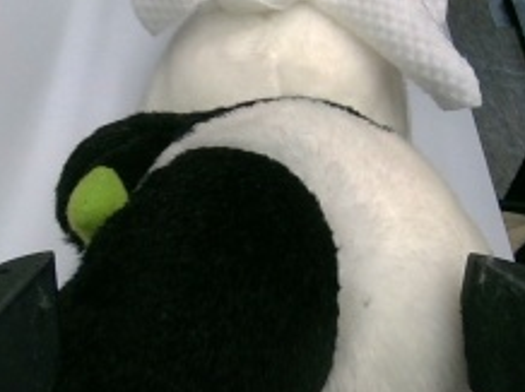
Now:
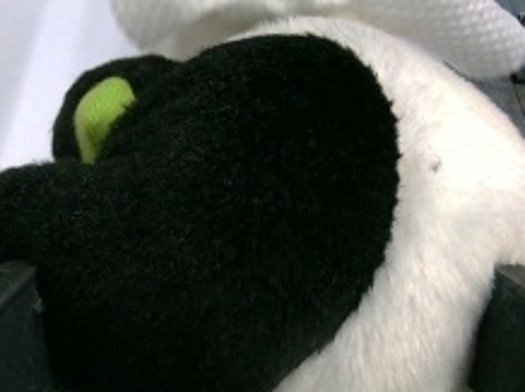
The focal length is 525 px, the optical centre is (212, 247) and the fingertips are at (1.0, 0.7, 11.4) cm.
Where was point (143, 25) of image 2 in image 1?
[154, 14]
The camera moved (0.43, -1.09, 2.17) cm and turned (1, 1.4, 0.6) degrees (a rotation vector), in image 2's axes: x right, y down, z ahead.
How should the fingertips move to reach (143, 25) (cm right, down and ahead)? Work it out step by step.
Match in image 1: (154, 14)
Lens distortion: small
Without the rotation = (154, 14) rotated by (-1, -1.4, -0.6) degrees = (139, 25)
Disparity in x = 139 − 143 = -4 px, too small to triangulate
Depth by eye ≈ 13.7 cm
Right of the camera = (x − centre x) × depth ÷ focal length = (143 − 212) × 13.7 ÷ 525 = -1.8 cm
Down from the camera = (y − centre y) × depth ÷ focal length = (25 − 247) × 13.7 ÷ 525 = -5.8 cm
Offset = (right, down, depth) − fingertips = (-1.8, -5.8, 13.7) − (1.0, 0.7, 11.4) = (-2.8, -6.5, 2.3) cm
Between the fingers? no
